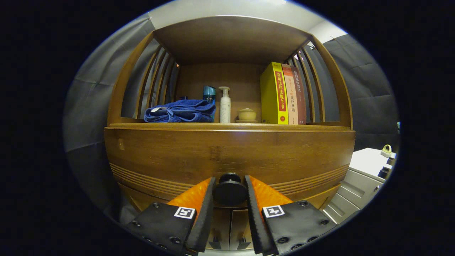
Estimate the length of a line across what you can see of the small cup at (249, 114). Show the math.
Physical size ≈ 6.6 cm
Edge pixels: (238, 114), (256, 114)
Apparent size = 256 - 238 = 18 px
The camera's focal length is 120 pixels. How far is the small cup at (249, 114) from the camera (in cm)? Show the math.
Distance = focal length × physical size / apparent size = 120 × 6.6 / 18 = 44.0 cm
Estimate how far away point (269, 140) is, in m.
0.134
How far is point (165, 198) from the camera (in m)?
0.126
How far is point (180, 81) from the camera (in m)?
0.499
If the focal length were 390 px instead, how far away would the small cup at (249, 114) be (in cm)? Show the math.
Distance = focal length × physical size / apparent size = 390 × 6.6 / 18 = 143.0 cm
